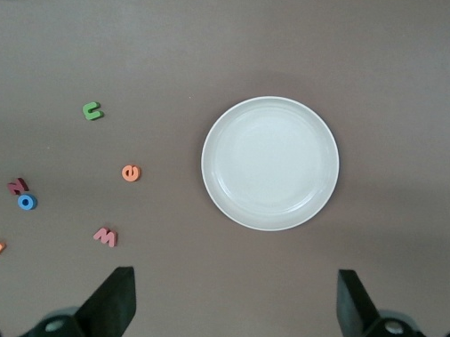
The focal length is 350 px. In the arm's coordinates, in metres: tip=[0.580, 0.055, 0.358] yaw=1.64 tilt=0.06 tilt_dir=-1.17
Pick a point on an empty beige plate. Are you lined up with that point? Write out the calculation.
Empty beige plate: at (270, 162)
Where the gripper would land: (266, 159)
Gap right in the picture ~ 0.007 m
Gap up in the picture ~ -0.004 m
Picture right, in the arm's axes = (cos(yaw), sin(yaw)) = (cos(1.64), sin(1.64)) = (-0.069, 0.998)
Picture up, in the arm's axes = (-sin(yaw), cos(yaw)) = (-0.998, -0.069)
Move = gap right * picture right + gap up * picture up = 0.007 * (-0.069, 0.998) + (-0.004) * (-0.998, -0.069) = (0.004, 0.007) m
Goal = tip + move = (0.580, 0.055) + (0.004, 0.007) = (0.584, 0.062) m
Distance to move = sqrt(0.004**2 + 0.007**2) = 0.008 m
Lined up (within 0.02 m)? 0.008 < 0.02, so yes
